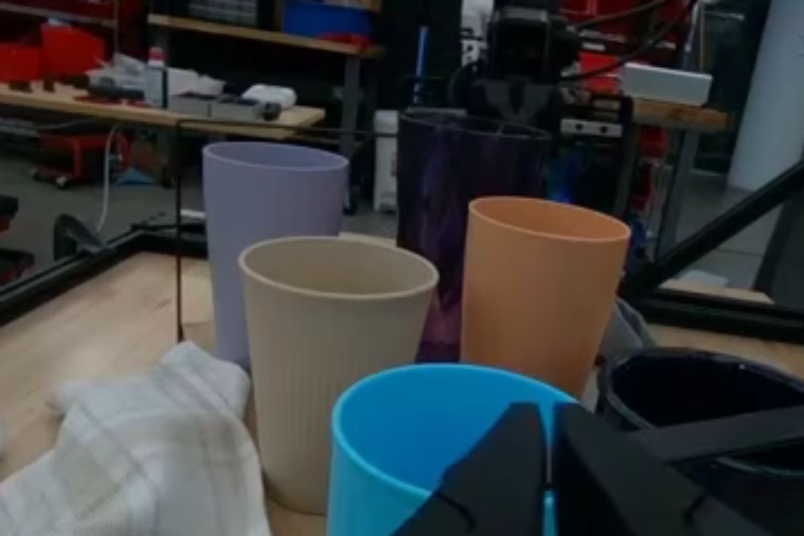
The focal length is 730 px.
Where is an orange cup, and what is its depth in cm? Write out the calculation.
Location: (543, 246)
Endpoints: (465, 272), (611, 310)
Apparent size = √((611 − 465)² + (310 − 272)²) = 151 px
Real size ≈ 7.0 cm
Depth = focal length × real size ÷ apparent size = 730 × 7.0 ÷ 151 = 33.8 cm
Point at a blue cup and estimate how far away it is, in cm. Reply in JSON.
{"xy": [413, 415], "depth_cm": 26.2}
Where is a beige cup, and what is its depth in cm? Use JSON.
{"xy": [363, 343], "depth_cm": 28.9}
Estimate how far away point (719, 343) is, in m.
0.761
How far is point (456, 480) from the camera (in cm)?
7.8
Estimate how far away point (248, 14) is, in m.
4.478
